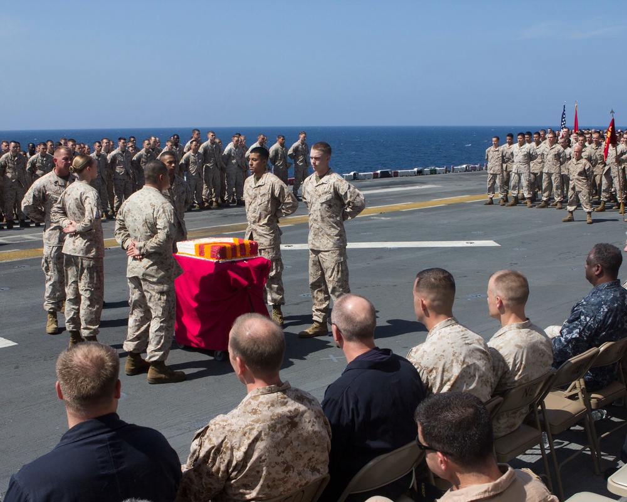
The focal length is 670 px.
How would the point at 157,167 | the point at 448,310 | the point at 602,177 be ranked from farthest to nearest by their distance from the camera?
1. the point at 602,177
2. the point at 157,167
3. the point at 448,310

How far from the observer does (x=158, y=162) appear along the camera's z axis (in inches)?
235

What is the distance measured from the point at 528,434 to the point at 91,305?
4.40 metres

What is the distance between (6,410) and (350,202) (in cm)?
382

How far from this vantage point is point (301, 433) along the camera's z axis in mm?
2916

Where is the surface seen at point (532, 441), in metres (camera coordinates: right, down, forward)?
(1.27, 1.10, 3.86)

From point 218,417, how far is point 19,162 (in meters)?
15.8

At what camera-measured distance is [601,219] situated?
1602 cm

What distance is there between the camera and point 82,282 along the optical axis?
659cm

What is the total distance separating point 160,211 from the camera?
18.9 ft

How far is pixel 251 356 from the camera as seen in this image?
3004 mm

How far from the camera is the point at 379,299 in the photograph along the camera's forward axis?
28.8ft

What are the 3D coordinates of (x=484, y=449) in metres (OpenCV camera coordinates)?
(0.60, 0.69, 2.32)

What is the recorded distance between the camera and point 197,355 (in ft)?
22.1

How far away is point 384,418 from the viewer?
3.20 meters

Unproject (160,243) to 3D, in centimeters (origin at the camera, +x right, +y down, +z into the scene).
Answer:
(-131, -7, 573)

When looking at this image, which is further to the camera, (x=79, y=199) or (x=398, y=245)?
(x=398, y=245)

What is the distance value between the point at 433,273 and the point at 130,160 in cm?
1593

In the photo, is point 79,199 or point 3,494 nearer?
point 3,494

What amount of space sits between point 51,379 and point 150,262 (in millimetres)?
1458

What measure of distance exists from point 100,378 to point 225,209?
16.7 m

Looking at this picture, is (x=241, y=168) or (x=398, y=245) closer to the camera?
(x=398, y=245)

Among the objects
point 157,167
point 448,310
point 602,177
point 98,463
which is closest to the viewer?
point 98,463
